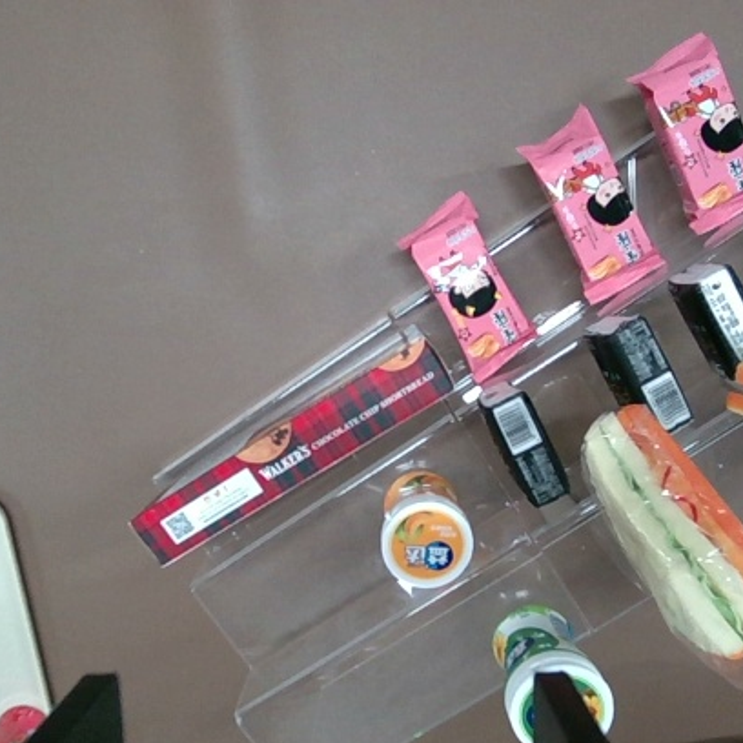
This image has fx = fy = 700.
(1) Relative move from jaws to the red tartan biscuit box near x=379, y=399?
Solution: Looks like 0 inches to the right, 2 inches up and 12 inches forward.
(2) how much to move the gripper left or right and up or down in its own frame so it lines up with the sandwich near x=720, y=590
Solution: To line the gripper up with the sandwich near x=720, y=590 in its own frame, it should move 7 inches to the right and 2 inches down.
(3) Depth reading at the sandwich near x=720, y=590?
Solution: I'd say 14 inches.
